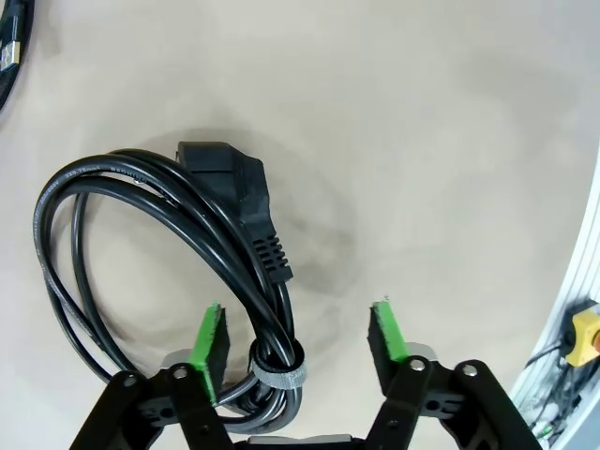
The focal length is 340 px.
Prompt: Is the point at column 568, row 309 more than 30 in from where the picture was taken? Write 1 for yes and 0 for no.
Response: 0

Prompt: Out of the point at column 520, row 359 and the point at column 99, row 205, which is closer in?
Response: The point at column 99, row 205.

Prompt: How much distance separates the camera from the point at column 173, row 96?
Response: 5.4 in.

